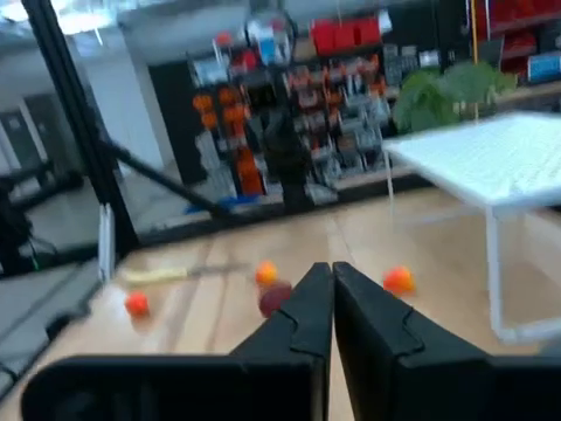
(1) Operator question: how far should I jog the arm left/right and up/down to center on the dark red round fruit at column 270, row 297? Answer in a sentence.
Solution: To center the dark red round fruit at column 270, row 297 on the tool axis, the gripper moves 3.5 cm to the left and 18.1 cm down.
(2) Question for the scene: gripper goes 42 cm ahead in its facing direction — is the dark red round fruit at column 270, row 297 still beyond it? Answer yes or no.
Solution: No.
